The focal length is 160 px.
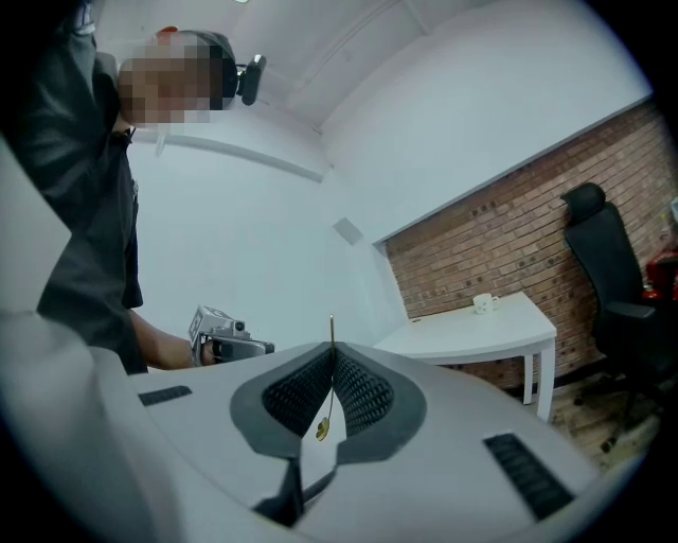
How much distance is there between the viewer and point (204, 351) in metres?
0.201

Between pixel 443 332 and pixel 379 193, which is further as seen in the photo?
pixel 379 193

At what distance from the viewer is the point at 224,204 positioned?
2.487ft

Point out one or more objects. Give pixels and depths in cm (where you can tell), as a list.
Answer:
- thin spoon (321,428)
- table (455,338): 56.3 cm
- cup (485,303)

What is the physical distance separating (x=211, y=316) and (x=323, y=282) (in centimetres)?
80.4

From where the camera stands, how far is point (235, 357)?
0.186 m

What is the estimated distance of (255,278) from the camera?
0.760 metres

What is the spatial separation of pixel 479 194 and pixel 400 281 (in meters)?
0.857

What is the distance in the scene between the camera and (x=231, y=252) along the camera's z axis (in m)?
0.718

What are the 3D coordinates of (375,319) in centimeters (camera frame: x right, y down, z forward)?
(29.4, 39.1, 117.3)

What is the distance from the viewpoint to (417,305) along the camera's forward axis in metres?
1.155

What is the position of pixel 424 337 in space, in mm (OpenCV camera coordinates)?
(446, 355, 724)

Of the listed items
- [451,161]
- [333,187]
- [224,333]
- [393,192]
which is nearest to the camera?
[224,333]

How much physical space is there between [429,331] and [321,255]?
82.0 centimetres

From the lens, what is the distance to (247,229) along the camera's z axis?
0.811 m

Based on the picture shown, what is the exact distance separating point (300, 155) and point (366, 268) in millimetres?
1191

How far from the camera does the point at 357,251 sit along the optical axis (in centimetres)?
130.4

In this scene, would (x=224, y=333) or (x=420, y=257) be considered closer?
(x=224, y=333)
